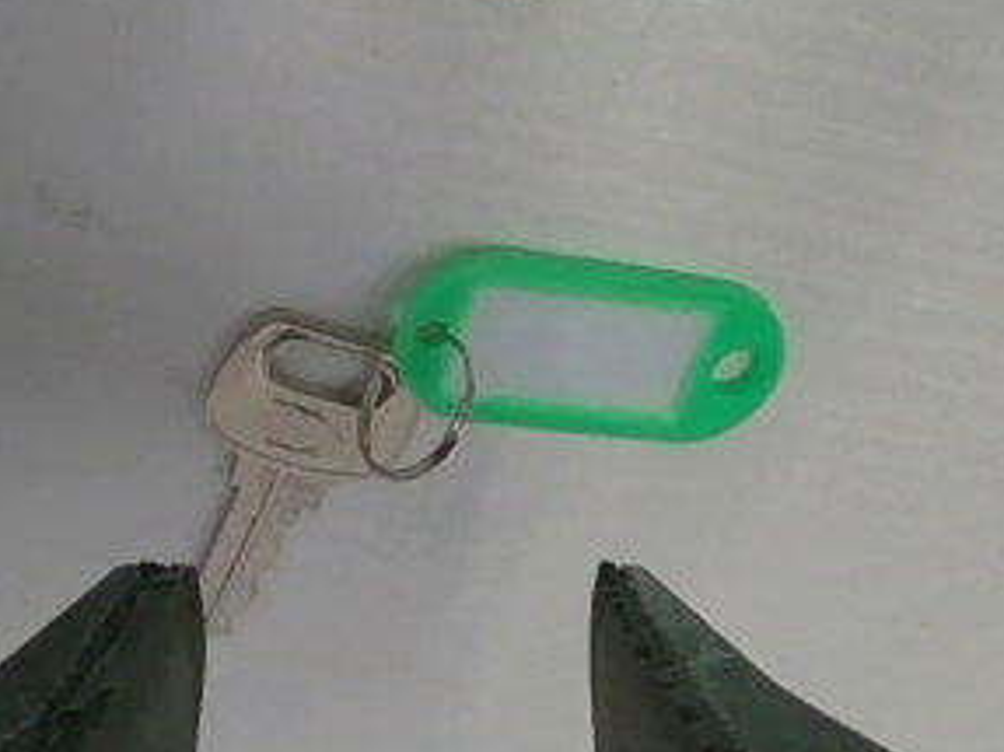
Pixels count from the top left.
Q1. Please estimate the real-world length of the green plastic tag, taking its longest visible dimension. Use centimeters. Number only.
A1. 5

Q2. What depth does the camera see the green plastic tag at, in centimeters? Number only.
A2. 18

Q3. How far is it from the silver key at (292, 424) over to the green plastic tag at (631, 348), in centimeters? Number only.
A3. 4

